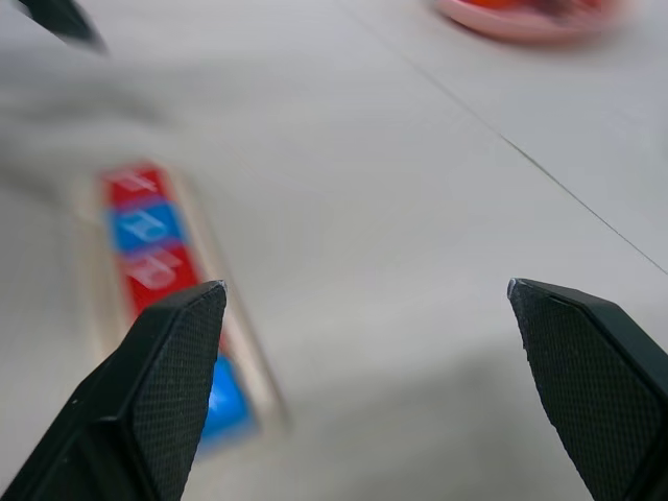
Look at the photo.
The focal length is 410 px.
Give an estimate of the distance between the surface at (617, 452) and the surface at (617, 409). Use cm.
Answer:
0.7 centimeters
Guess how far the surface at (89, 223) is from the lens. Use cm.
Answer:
21.0 centimeters
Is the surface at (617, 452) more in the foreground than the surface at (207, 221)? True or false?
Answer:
true
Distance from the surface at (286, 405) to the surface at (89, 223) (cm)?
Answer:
13.9 centimeters
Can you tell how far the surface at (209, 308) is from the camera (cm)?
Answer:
9.0 centimeters
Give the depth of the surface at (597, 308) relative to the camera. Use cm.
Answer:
7.4 centimeters
